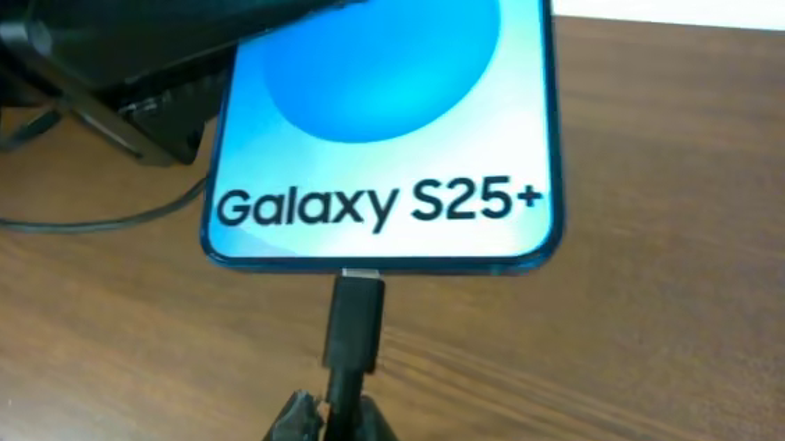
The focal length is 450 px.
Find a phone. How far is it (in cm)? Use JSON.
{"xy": [387, 169], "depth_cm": 9.6}
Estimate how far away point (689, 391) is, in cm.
30.4
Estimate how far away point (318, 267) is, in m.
0.10
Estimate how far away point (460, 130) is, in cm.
9.3
